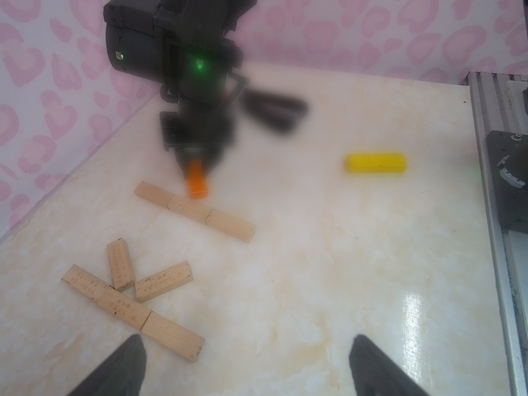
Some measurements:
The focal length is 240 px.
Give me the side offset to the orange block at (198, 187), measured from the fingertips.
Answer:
left: 0.08 meters
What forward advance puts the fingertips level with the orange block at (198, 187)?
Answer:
around 0.31 meters
